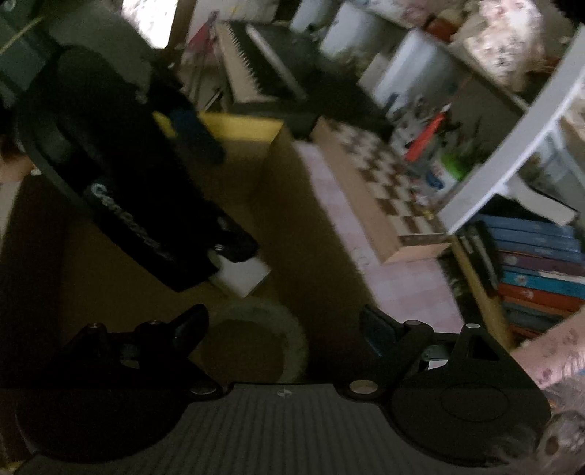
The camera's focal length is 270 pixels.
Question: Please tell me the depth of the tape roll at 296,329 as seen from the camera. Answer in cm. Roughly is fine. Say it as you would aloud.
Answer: twenty-one centimetres

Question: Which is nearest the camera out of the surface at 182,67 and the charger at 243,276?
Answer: the charger at 243,276

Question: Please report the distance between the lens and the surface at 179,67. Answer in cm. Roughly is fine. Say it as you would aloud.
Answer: two hundred one centimetres

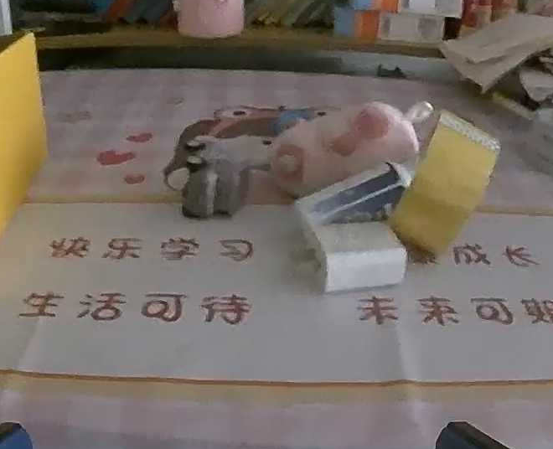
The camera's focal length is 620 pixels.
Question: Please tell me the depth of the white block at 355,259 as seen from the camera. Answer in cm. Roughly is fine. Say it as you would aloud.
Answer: thirty-six centimetres

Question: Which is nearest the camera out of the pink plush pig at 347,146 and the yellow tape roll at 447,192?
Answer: the yellow tape roll

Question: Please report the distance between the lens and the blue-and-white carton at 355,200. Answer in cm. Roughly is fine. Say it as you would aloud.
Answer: forty centimetres

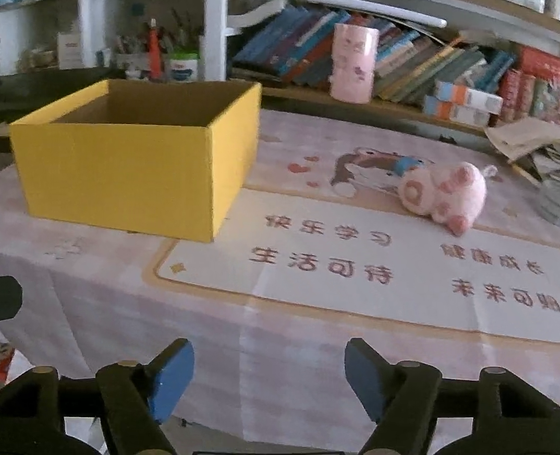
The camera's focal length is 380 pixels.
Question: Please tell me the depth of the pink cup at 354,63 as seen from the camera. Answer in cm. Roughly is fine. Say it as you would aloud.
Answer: seventy-two centimetres

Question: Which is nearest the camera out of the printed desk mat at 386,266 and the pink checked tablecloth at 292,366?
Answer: the pink checked tablecloth

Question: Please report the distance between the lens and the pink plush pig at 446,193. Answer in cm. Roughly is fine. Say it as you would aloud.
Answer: forty-three centimetres

